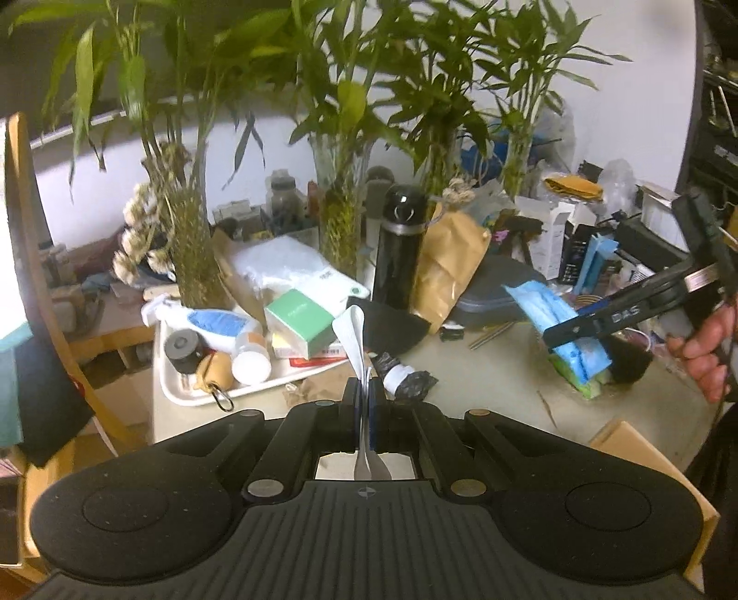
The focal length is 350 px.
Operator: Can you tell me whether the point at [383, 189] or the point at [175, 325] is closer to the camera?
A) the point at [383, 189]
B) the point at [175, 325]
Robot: B) the point at [175, 325]
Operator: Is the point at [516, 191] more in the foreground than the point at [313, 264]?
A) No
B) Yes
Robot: A) No
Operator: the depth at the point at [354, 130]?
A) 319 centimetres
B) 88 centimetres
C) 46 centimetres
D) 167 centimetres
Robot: C) 46 centimetres
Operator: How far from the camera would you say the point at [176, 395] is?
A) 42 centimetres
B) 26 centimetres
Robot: A) 42 centimetres
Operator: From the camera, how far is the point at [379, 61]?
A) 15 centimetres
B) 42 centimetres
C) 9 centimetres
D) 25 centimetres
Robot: B) 42 centimetres
